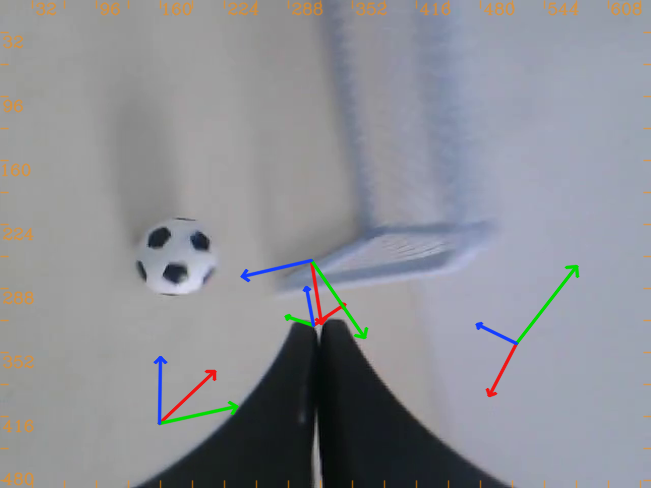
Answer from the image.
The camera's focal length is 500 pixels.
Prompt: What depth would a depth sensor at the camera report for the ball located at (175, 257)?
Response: 24.3 centimetres

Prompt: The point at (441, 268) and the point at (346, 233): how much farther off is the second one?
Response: 11.9 centimetres

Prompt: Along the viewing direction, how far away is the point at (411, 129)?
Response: 33.6 centimetres

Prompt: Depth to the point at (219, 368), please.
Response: 25.7 centimetres

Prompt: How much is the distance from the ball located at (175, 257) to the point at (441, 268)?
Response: 12.6 centimetres

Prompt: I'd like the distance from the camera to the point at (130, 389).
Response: 22.6 centimetres

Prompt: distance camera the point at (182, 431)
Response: 24.0 centimetres

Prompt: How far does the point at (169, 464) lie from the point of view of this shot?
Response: 23.4 centimetres

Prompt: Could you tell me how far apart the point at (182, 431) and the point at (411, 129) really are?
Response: 22.6 centimetres

